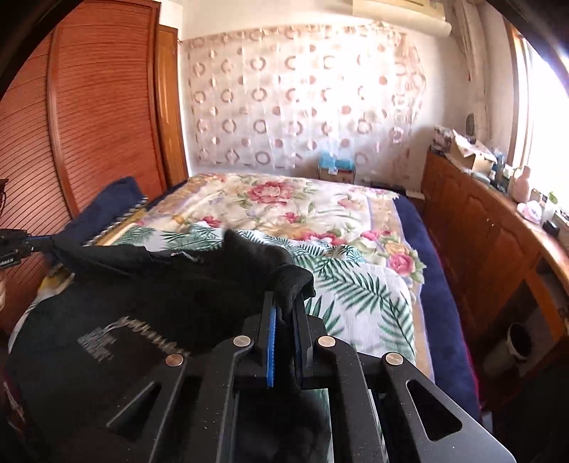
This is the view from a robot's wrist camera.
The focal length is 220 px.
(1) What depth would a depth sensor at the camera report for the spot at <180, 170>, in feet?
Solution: 6.9 feet
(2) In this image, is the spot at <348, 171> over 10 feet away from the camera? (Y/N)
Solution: N
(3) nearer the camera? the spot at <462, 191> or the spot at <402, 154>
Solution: the spot at <462, 191>
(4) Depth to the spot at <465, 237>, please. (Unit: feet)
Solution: 3.6 feet
